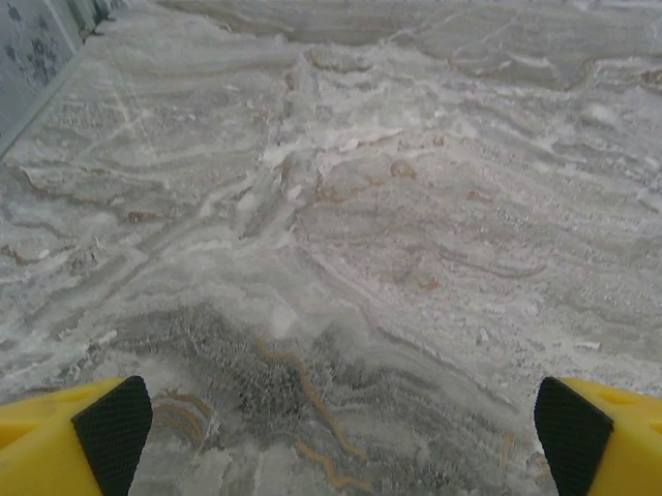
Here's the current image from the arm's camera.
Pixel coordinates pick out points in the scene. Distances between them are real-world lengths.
What is the Euclidean distance between the spot at pixel 173,240 and the spot at pixel 60,172?
0.094 m
Between the spot at pixel 306,261 and the spot at pixel 458,64, which is nearer the lens?
the spot at pixel 306,261
So which is further, the spot at pixel 57,171 or the spot at pixel 173,240?
the spot at pixel 57,171
The spot at pixel 60,172 or the spot at pixel 593,36: which one is farther away from the camera?
the spot at pixel 593,36
How far away does the spot at pixel 242,407 sit from the point where this was shot?
0.151 m
Q: distance between the spot at pixel 57,171 and the spot at pixel 306,261?
0.162 m
Please compute the straight-line distance between the spot at pixel 458,64 and the spot at pixel 593,36.
0.118 m
